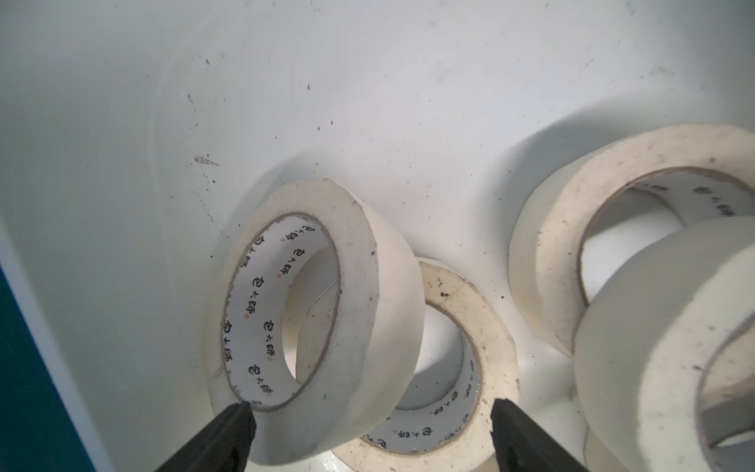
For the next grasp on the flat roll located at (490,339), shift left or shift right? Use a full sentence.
In the photo, the flat roll located at (490,339) is found to the right of the gripper.
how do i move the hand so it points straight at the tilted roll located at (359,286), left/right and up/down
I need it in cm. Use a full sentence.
To face the tilted roll located at (359,286) head-on, the hand should translate 0.5 centimetres to the left and 3.6 centimetres up.
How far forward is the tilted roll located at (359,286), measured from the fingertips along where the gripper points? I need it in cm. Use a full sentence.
Moving straight along its axis, the tool tip reaches the level of the tilted roll located at (359,286) after 1.2 centimetres.
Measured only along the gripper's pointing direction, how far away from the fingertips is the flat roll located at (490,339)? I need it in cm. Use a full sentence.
Ignoring sideways offset, the flat roll located at (490,339) is ahead of the fingertips along the gripper's axis by 3.4 centimetres.
